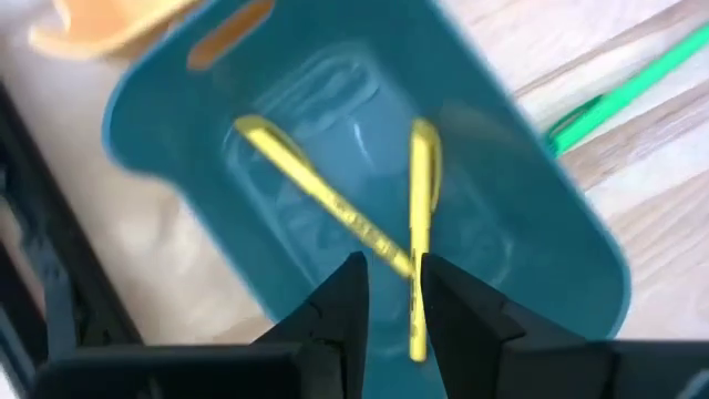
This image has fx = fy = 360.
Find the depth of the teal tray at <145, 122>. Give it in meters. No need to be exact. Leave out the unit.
0.16
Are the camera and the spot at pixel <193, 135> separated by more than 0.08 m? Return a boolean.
True
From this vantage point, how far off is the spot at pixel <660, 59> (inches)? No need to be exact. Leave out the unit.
8
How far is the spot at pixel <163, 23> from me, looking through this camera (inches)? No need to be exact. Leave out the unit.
6
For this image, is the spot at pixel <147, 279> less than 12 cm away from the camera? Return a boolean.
False
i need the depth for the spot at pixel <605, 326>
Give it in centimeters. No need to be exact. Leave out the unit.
13
